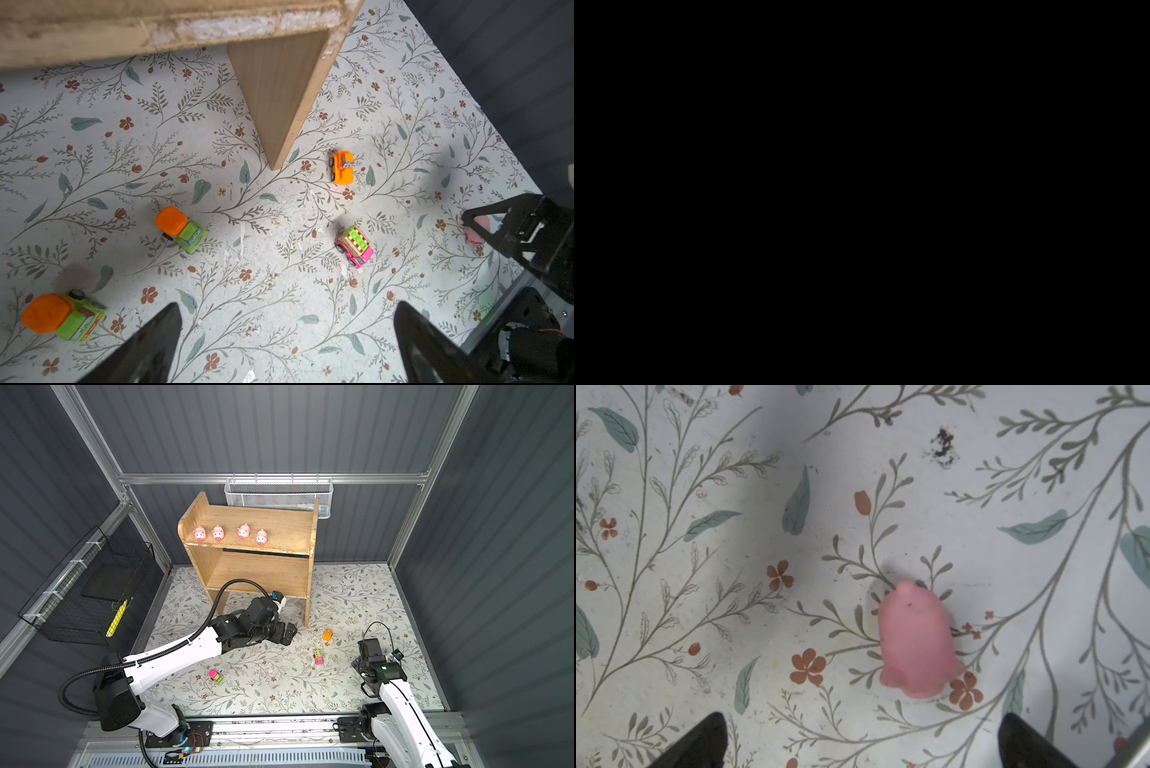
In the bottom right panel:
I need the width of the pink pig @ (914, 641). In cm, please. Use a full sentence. To grasp the pink pig @ (914, 641), the gripper must open about 2.9 centimetres.
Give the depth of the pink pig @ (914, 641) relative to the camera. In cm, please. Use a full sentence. The camera is separated from the pink pig @ (914, 641) by 10.7 centimetres.
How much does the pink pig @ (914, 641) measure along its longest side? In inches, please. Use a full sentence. The longest visible dimension of the pink pig @ (914, 641) is 1.8 inches.
